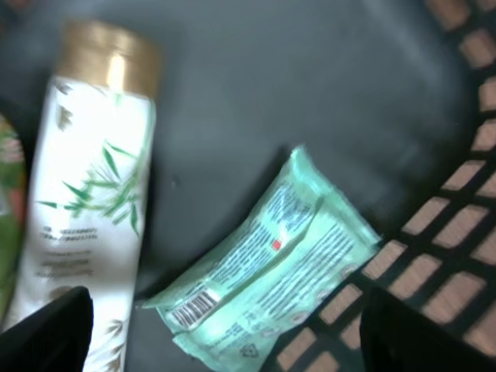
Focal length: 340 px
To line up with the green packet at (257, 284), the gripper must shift right.
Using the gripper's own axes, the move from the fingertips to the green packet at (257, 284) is 0.020 m to the right, 0.055 m down and 0.069 m forward.
